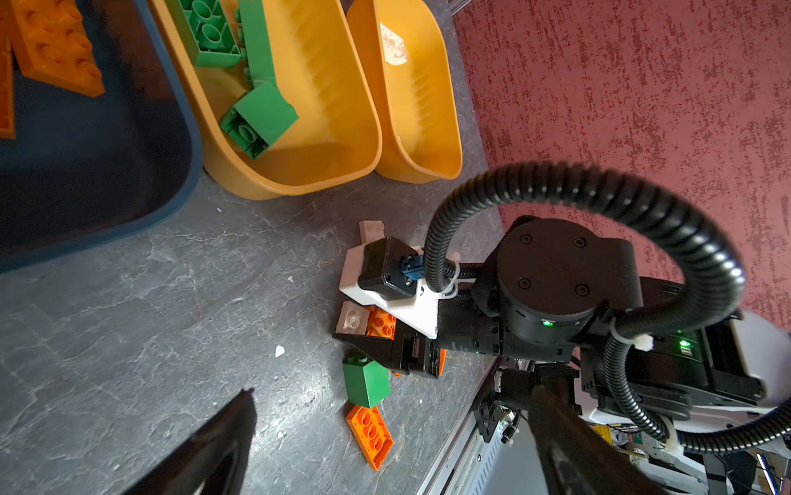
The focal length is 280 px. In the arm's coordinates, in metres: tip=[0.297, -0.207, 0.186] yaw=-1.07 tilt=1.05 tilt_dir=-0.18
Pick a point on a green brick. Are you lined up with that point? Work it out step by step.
Green brick: at (366, 375)
Going straight down, the gripper lands at: (221, 362)
Offset right in the image ≈ 0.121 m
Offset up in the image ≈ -0.020 m
Image right, in the arm's axes = (cos(yaw), sin(yaw)) = (cos(-1.07), sin(-1.07)) = (0.480, -0.877)
Image up, in the arm's axes = (-sin(yaw), cos(yaw)) = (0.877, 0.480)
Move = offset right · image right + offset up · image up = 0.121 · (0.480, -0.877) + (-0.020) · (0.877, 0.480) = (0.041, -0.116) m
Goal = tip + move = (0.297, -0.207) + (0.041, -0.116) = (0.338, -0.323) m
Distance to move = √(0.041² + (-0.116)²) = 0.123 m
Lined up (within 0.02 m)? 0.123 ≥ 0.02, so no
